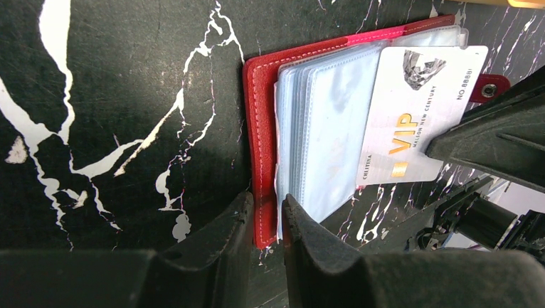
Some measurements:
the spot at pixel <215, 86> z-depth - 0.113m
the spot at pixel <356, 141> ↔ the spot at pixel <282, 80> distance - 0.068m
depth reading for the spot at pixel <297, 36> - 0.127m
